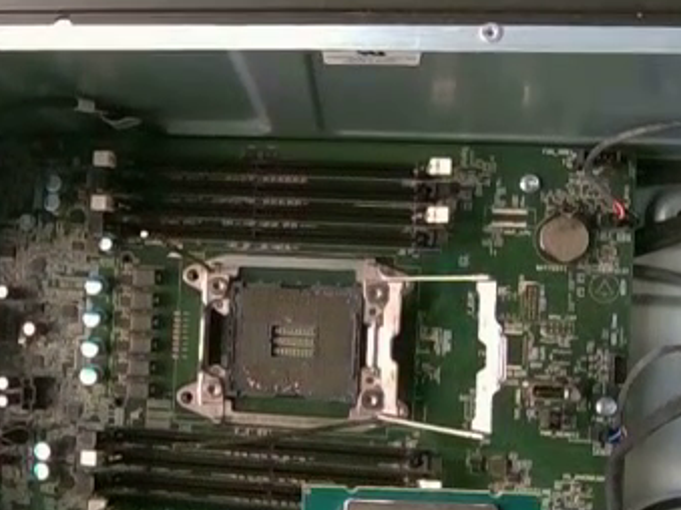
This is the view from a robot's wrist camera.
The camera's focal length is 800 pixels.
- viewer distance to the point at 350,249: 14.1 in
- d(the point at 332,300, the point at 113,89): 5.1 in
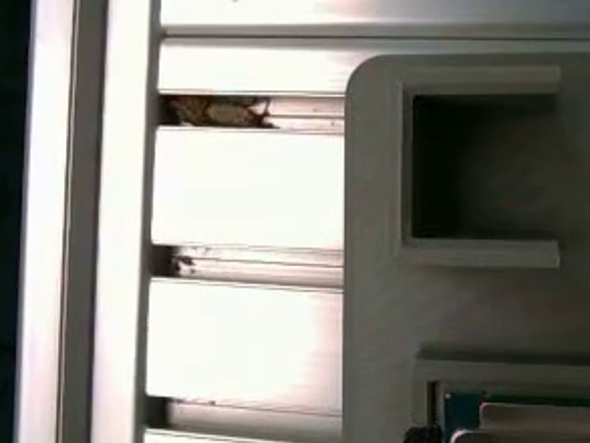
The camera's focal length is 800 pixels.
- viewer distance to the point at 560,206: 6.9 in
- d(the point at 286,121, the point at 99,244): 2.4 in
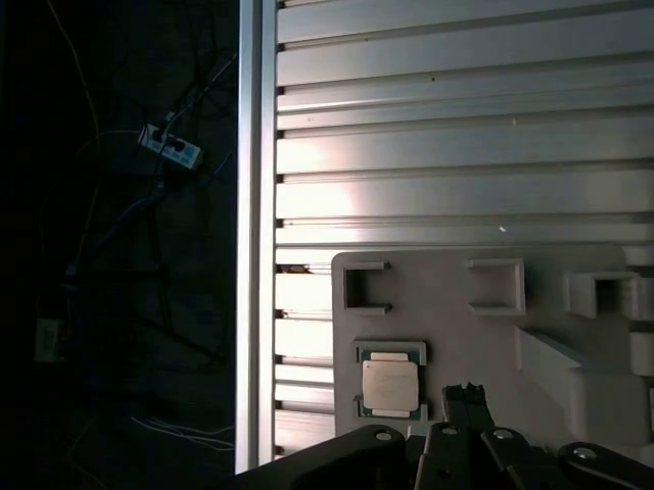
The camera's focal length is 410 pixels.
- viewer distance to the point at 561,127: 11.6 in
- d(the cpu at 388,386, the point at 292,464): 9.1 in
